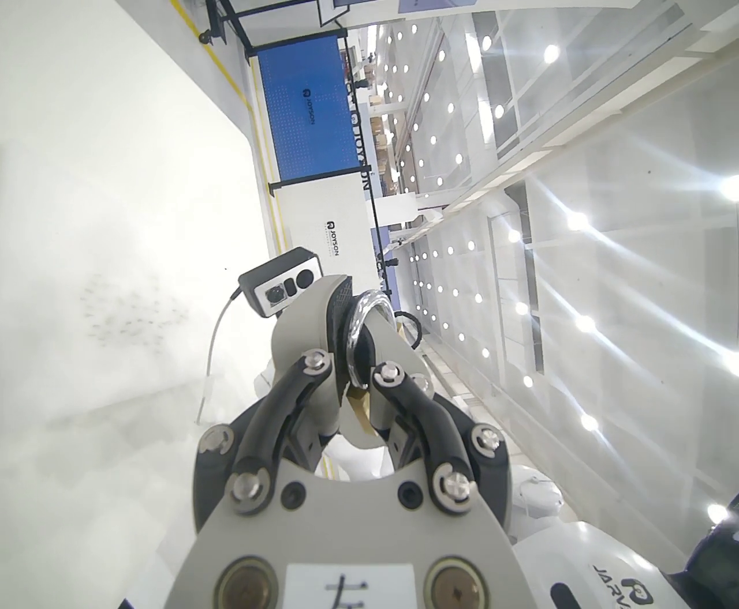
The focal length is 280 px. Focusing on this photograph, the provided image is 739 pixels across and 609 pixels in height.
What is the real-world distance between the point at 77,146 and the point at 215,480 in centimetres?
32.8

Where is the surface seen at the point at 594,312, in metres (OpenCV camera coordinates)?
(3.505, 0.125, 3.945)

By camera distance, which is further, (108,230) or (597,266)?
(597,266)

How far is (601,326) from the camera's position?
3.877 m

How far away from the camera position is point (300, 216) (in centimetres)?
317.2

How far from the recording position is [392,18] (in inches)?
107.31

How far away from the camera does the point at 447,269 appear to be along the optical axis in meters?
7.067

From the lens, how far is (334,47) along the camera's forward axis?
284.5 centimetres

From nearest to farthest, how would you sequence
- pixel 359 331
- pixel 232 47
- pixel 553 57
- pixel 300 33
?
pixel 359 331, pixel 232 47, pixel 300 33, pixel 553 57

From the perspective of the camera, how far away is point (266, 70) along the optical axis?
9.514 feet

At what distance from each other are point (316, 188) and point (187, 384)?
10.232ft

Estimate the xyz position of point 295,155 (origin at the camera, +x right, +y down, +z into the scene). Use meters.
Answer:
(-0.709, -1.679, 3.065)

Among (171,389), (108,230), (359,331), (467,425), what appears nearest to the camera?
(467,425)

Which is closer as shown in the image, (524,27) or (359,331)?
(359,331)

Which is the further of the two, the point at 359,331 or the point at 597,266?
the point at 597,266

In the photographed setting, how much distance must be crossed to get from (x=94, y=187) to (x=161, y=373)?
7.88 inches

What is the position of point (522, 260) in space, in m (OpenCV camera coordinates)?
(2.989, -0.807, 4.975)

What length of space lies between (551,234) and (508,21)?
348.5 centimetres

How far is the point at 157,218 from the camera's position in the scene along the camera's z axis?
325mm

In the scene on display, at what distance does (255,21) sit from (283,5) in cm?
52.1

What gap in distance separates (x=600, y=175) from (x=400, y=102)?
451.8 cm

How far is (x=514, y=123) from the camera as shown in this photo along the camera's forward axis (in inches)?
175.93

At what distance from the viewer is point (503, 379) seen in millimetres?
5995
